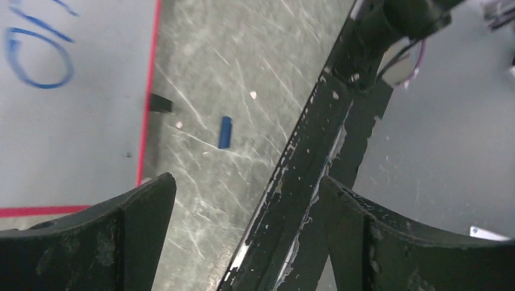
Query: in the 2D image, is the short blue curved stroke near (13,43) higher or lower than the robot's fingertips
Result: higher
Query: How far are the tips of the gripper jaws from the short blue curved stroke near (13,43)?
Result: 17.3 cm
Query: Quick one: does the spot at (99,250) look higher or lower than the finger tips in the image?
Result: lower
